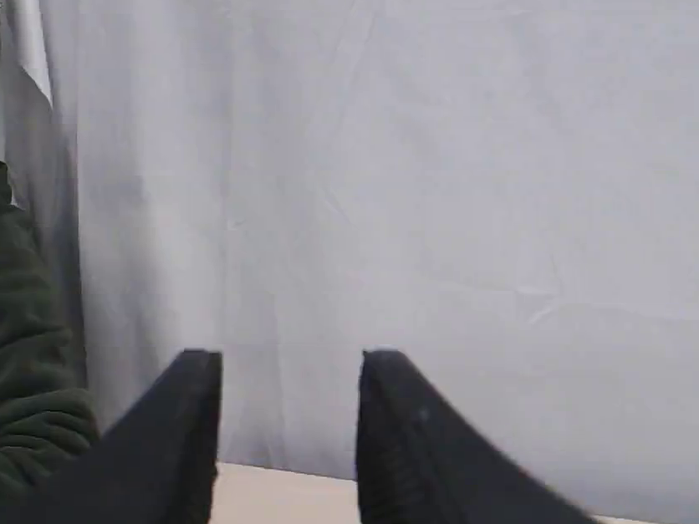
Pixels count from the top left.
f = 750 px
Input: What's the length of the vector from the point at (348, 308) to the pale curtain at (452, 166) (millimeters)? Use a full sentence.
Output: The real-world distance between the point at (348, 308) and the pale curtain at (452, 166) is approximately 188 millimeters.
Input: For the log: distance between the point at (105, 442) and the point at (227, 474) (millimeters)? Use a full sentence.
Output: The actual distance between the point at (105, 442) and the point at (227, 474) is close to 778 millimeters.
Input: please estimate depth for the point at (105, 442)
Measure in millimeters. Use a full sentence.
Output: The point at (105, 442) has a depth from the camera of 84 millimeters.
Input: The point at (227, 474) and the point at (620, 324): which of them is farther from the lens? Use a full sentence.
Output: Measured from the camera, the farther of the point at (227, 474) and the point at (620, 324) is the point at (227, 474).
Input: Can you tell me which is farther away, the point at (114, 238) or the pale curtain at (452, 166)? Use a full sentence.
Output: Depth comparison of the point at (114, 238) and the pale curtain at (452, 166): the farther is the point at (114, 238).
Input: How far is the point at (312, 238) from where the picture was taken (millimeters)? Tell me briefly.
Output: The point at (312, 238) is at a depth of 784 millimeters.
Input: depth of the point at (348, 308)
Measure in millimeters. Use a full sentence.
Output: The distance between the lens and the point at (348, 308) is 787 millimeters.
